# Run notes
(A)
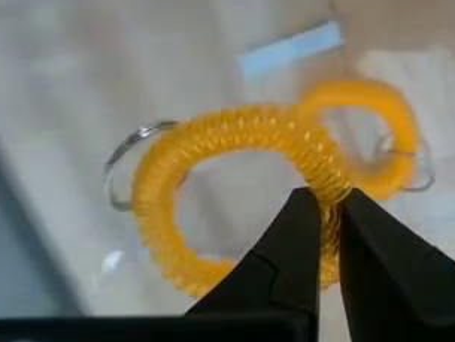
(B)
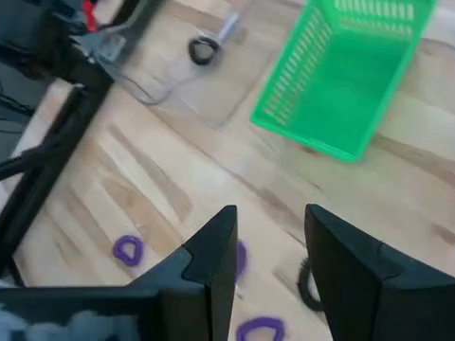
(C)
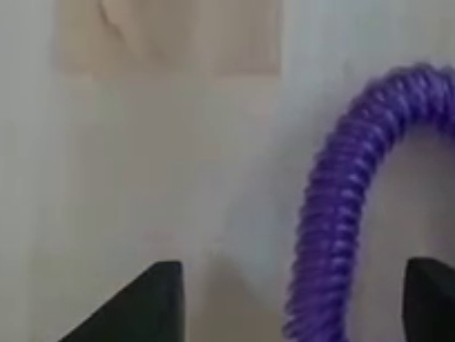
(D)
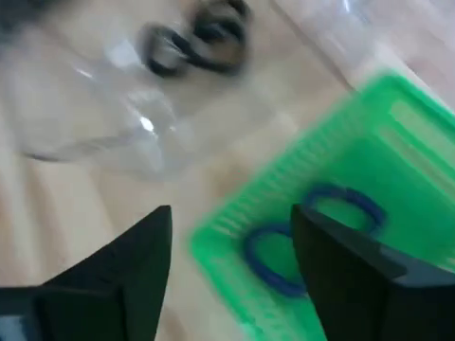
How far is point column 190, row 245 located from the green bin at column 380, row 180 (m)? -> approx. 0.136 m
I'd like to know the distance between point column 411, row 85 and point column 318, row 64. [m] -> approx. 0.090 m
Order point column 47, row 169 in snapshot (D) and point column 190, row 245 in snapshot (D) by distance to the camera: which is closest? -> point column 190, row 245 in snapshot (D)
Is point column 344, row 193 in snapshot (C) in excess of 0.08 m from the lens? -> yes
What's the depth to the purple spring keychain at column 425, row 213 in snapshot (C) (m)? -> approx. 0.124 m
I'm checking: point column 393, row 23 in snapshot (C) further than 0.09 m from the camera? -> yes
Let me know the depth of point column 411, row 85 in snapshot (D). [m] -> approx. 0.174 m
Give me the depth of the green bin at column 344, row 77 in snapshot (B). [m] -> approx. 0.316 m
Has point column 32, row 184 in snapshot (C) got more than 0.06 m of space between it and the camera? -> yes
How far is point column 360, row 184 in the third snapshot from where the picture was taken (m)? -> approx. 0.121 m
